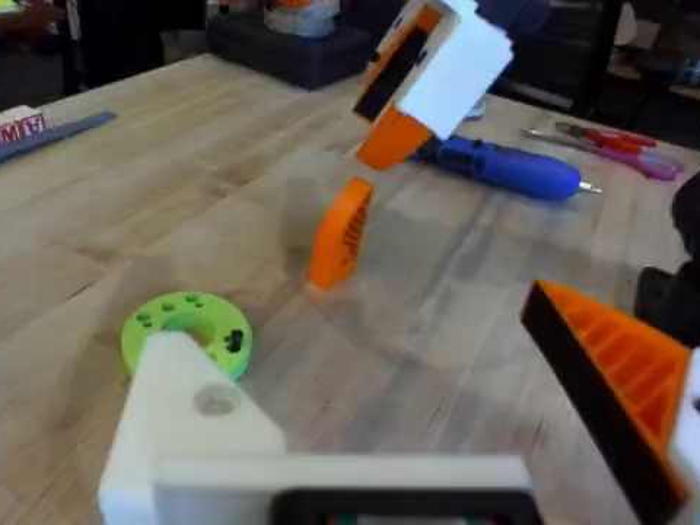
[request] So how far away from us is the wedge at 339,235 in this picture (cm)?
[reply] Roughly 41.7 cm.
